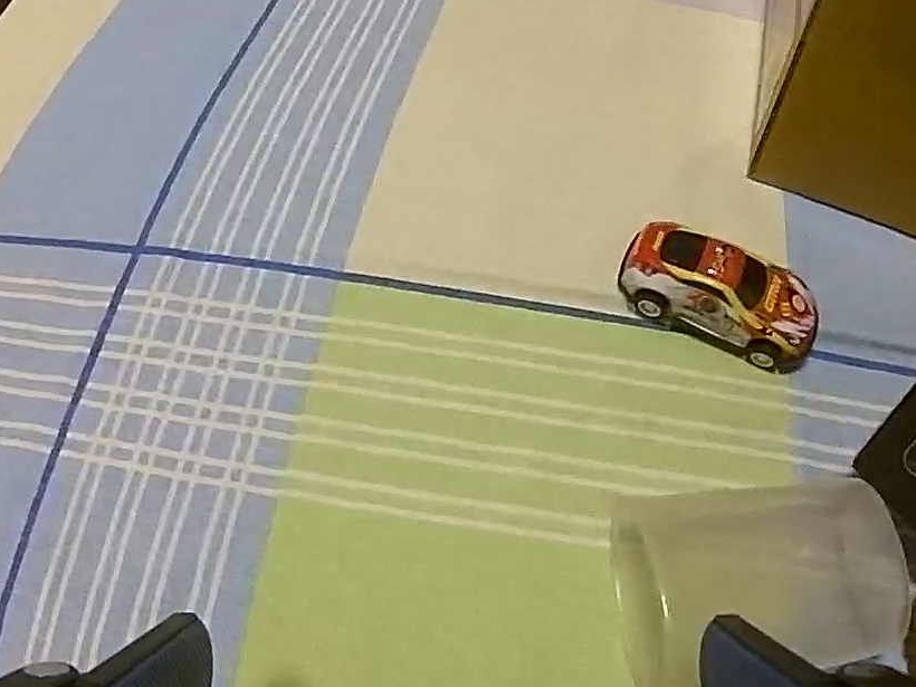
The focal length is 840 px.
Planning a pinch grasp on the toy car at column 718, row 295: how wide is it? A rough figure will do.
3 centimetres
